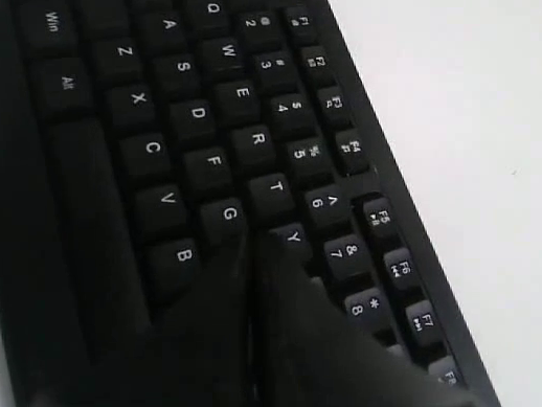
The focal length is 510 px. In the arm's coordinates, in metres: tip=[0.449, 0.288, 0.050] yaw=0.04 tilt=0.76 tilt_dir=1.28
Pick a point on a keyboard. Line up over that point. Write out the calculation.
Keyboard: pixel (167, 98)
Spot straight below the gripper: (190, 313)
Error right in the picture ≈ -0.015 m
Error up in the picture ≈ 0.071 m
Picture right, in the arm's axes = (cos(yaw), sin(yaw)) = (cos(0.04), sin(0.04)) = (0.999, 0.040)
Picture up, in the arm's axes = (-sin(yaw), cos(yaw)) = (-0.040, 0.999)
Move = error right * picture right + error up * picture up = -0.015 * (0.999, 0.040) + 0.071 * (-0.040, 0.999) = (-0.018, 0.070) m
Target = tip + move = (0.449, 0.288) + (-0.018, 0.070) = (0.431, 0.358) m
Distance to move = sqrt((-0.018)^2 + 0.070^2) = 0.072 m
Lined up to begin with (within 0.02 m)? 0.072 >= 0.02, so no
